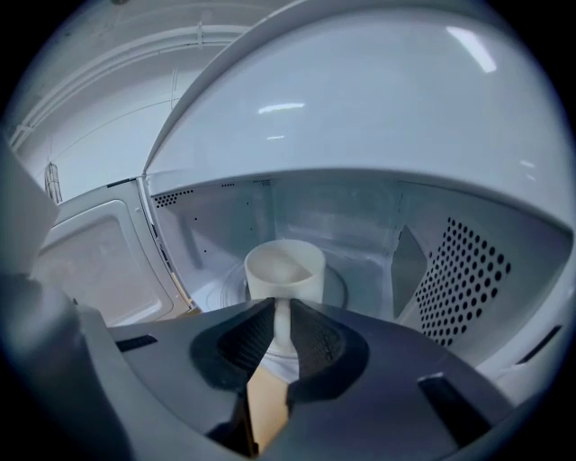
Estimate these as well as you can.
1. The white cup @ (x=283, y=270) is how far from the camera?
149 mm
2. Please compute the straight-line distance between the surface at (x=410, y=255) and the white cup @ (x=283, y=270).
141 mm
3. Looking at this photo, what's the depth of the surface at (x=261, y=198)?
336 mm
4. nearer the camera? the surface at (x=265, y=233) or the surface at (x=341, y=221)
The surface at (x=341, y=221)
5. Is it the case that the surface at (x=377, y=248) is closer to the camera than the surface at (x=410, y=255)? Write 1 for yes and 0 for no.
0
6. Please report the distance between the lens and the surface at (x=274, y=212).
371 mm
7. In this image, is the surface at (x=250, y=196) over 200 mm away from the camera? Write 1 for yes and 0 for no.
1
